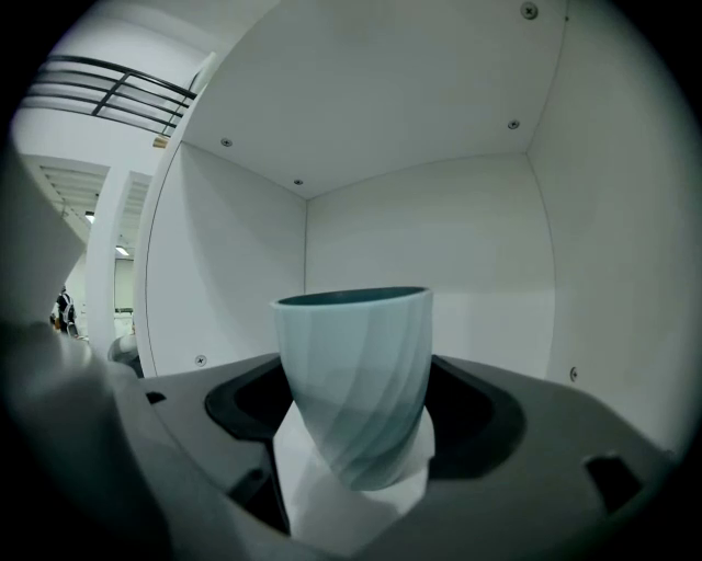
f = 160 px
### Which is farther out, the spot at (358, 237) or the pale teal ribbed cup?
spot at (358, 237)

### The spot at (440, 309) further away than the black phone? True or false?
Not in frame

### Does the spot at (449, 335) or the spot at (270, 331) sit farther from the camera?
spot at (270, 331)

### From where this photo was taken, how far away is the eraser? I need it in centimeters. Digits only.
Can't see any eraser

